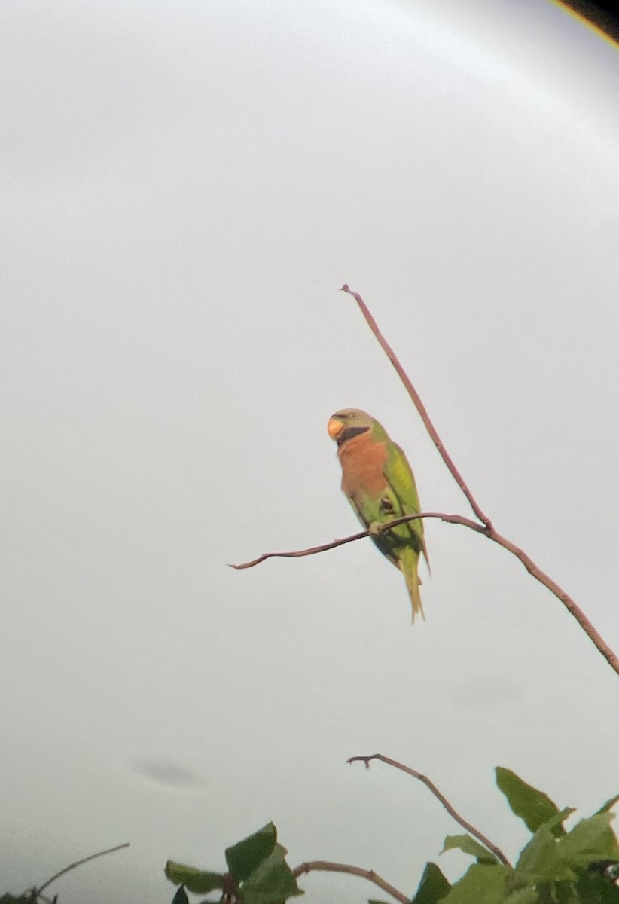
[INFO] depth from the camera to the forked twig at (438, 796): 1.30 m
